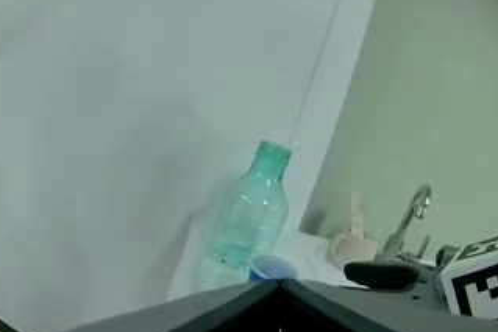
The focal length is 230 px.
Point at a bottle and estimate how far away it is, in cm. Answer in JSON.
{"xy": [253, 206], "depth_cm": 40.6}
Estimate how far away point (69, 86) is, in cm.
46.6
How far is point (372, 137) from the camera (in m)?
0.770
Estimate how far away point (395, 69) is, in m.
0.762
